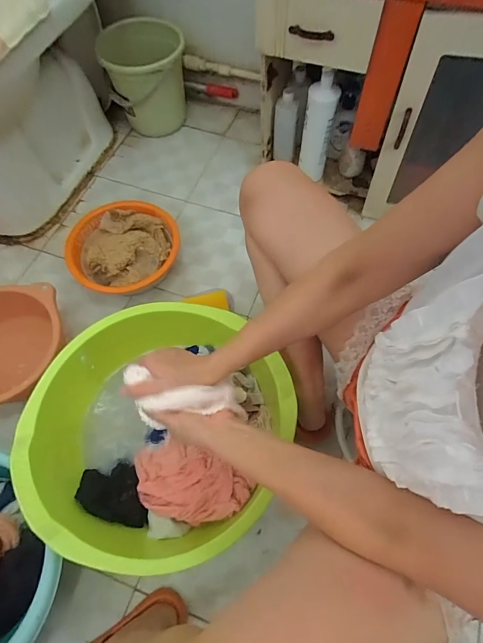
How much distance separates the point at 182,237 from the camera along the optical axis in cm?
95.0

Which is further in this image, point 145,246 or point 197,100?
point 197,100

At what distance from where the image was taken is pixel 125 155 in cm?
111.3

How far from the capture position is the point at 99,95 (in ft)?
3.542

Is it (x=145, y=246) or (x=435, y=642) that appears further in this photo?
(x=145, y=246)

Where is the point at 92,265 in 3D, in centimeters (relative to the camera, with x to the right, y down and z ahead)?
(-36.5, -13.3, 86.4)

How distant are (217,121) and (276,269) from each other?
2.784ft

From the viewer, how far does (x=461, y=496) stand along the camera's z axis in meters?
0.226

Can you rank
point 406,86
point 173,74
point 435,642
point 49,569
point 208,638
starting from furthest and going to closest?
point 173,74
point 406,86
point 49,569
point 435,642
point 208,638

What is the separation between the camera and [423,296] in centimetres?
31.5

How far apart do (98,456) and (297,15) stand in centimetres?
90.3

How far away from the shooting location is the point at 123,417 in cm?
68.3

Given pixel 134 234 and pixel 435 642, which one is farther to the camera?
pixel 134 234

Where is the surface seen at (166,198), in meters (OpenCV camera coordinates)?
(-0.219, -0.357, 1.041)

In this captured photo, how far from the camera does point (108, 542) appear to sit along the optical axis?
0.502m

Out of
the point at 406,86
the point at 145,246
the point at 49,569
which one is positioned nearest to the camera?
the point at 49,569

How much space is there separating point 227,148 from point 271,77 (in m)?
0.300

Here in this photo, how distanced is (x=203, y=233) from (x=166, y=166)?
0.286 metres

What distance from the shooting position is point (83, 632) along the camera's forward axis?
0.566 meters

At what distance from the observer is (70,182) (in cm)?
103.7

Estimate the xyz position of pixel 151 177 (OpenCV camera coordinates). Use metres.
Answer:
(-0.268, -0.427, 1.065)

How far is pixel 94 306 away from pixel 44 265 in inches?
8.13

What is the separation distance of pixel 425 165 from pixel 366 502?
2.529 ft
